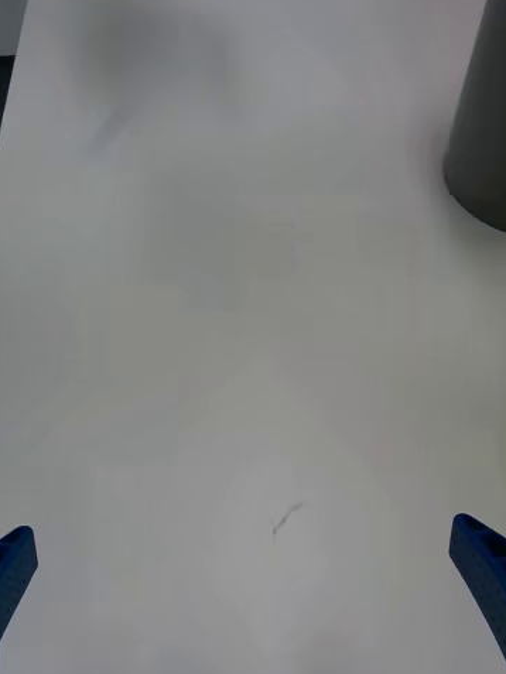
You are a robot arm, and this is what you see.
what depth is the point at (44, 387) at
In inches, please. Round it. 16 in
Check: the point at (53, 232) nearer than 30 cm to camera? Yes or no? no
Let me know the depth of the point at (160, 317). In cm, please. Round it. 44 cm
